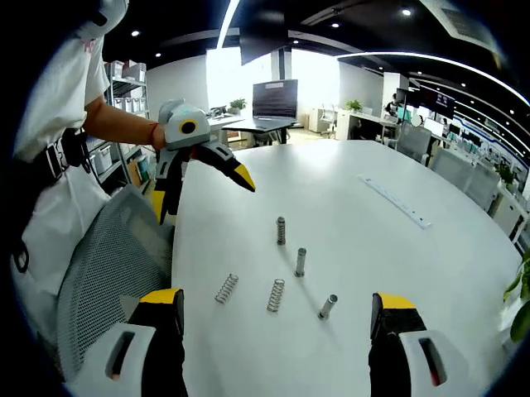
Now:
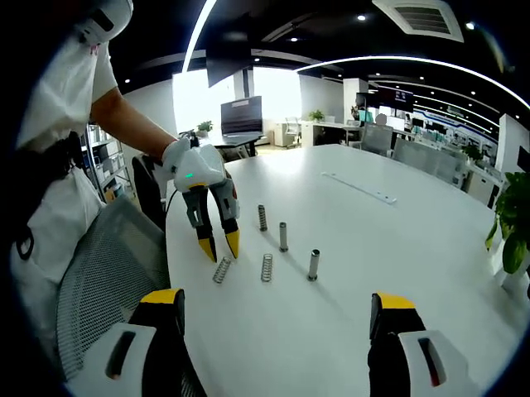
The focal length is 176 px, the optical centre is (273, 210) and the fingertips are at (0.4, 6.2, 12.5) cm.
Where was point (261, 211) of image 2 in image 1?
[280, 225]
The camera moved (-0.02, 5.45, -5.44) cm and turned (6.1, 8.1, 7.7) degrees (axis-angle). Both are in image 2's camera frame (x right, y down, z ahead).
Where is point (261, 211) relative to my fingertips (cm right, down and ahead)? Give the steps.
Match in image 1: (280, 225)
Lens distortion: small
With the camera's turn undone = (280, 225) rotated by (-6.1, -8.1, -7.7) degrees = (258, 245)
Parallax in y = 245 - 211 = 34 px
Pixels from centre = 245 - 210 = 35 px
Depth = (focal length · move down - pixels from centre · move ahead) / parallax = (176 · 5.45 - 35 · (-5.44)) / 34 = (959.2 - (-190.4)) / 34 = 1149.6 / 34 = 33.8 cm
Right of the camera = (x - centre x) · depth / focal length = (261 - 273) · 33.8 / 176 = -2.3 cm
Down from the camera = (y - centre y) · depth / focal length = (211 - 210) · 33.8 / 176 = 0.2 cm
From the fingertips = (right, down, depth) - fingertips = (-2.3, 0.2, 33.8) - (0.4, 6.2, 12.5) = (-2.7, -6.0, 21.3) cm
Between the fingers? no
